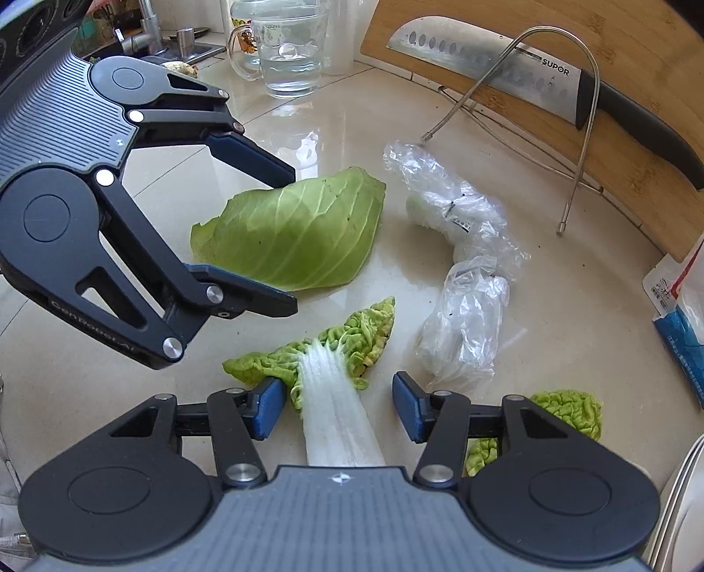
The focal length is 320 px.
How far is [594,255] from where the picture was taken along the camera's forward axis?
221 millimetres

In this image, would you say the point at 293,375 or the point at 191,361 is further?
the point at 191,361

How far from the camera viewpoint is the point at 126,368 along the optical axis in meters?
0.166

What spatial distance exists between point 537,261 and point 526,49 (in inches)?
6.73

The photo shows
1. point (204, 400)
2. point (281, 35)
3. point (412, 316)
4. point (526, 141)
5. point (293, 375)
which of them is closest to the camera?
point (293, 375)

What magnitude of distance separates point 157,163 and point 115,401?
21.4 cm

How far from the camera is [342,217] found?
6.82 inches

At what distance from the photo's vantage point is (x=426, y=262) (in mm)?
207

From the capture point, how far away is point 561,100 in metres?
0.171

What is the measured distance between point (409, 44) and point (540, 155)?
0.585 feet

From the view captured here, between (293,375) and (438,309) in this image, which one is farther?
(438,309)

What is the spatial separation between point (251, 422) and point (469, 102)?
1.288 ft

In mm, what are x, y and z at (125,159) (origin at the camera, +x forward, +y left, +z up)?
(100, 85, 56)

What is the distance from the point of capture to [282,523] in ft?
0.141

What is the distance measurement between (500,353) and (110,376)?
0.240 metres

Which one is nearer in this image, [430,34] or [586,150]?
[586,150]

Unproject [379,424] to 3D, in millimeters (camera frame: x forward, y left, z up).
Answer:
(160, -20, -63)

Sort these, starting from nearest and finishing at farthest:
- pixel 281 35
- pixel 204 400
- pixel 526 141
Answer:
pixel 204 400 → pixel 281 35 → pixel 526 141

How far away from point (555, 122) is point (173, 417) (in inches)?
11.55

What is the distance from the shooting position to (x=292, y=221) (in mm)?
162

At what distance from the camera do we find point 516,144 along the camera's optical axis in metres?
0.284

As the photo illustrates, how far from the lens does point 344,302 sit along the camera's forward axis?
19.2 cm

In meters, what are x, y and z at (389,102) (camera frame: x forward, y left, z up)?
(0.306, -0.052, 0.216)
